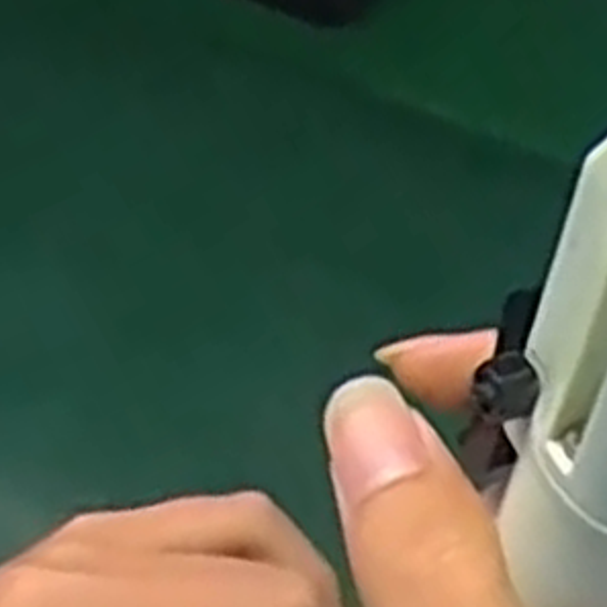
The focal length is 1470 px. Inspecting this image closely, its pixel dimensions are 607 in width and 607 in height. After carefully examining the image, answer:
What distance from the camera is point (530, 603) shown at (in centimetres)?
19.4

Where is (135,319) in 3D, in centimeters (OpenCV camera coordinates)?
(-4.9, 0.5, 44.8)

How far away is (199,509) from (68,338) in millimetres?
138

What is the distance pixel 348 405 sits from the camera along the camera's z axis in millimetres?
212

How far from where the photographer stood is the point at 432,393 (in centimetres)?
23.7

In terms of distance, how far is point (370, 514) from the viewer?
0.203m

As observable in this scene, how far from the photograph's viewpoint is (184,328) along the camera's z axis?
462 millimetres

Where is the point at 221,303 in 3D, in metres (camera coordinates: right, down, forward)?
(-0.025, 0.000, 0.464)

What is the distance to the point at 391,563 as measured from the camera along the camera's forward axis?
0.196m

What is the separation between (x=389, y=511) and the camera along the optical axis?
7.96 inches

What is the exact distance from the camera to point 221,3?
52.2 cm

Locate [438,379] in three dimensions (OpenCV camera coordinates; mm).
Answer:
(22, 12, 235)

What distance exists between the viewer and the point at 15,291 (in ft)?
1.375
